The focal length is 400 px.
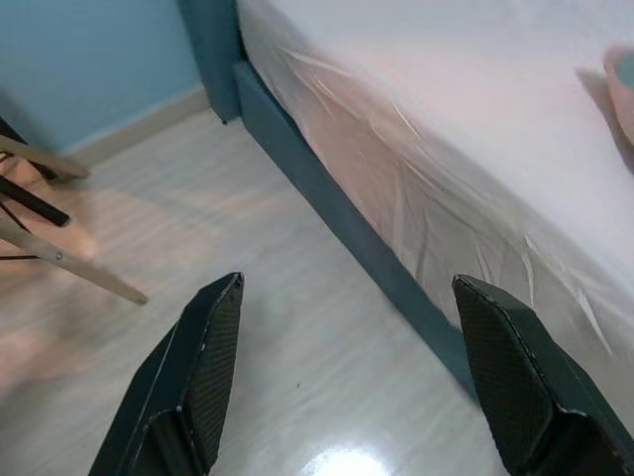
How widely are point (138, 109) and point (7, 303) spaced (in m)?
0.509

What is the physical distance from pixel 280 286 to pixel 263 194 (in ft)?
0.734

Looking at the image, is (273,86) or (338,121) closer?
(338,121)

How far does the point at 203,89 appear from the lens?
1001 mm

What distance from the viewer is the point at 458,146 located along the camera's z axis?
467 millimetres

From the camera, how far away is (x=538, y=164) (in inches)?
17.52

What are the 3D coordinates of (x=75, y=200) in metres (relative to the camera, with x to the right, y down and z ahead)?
(-0.578, -0.076, 0.951)

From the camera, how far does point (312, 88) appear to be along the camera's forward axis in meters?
0.636

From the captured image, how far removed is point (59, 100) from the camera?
0.835m

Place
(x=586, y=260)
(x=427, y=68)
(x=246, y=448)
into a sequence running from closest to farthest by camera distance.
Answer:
1. (x=586, y=260)
2. (x=427, y=68)
3. (x=246, y=448)

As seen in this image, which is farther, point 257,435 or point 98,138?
point 98,138

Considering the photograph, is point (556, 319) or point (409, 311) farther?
point (409, 311)

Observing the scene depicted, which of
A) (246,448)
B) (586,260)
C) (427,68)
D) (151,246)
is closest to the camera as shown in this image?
(586,260)

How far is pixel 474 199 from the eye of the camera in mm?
457

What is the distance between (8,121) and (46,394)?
1.817 feet

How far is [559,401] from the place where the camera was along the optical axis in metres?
0.066

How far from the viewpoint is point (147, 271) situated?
2.836ft

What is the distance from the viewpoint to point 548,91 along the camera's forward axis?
1.669 feet

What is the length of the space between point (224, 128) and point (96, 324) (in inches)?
21.40

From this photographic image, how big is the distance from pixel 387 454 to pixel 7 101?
0.983 metres

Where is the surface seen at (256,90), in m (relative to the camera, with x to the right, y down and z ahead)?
(-0.129, -0.292, 0.824)

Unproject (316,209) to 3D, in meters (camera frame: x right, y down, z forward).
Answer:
(-0.005, -0.051, 0.884)

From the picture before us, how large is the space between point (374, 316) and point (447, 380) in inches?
6.97
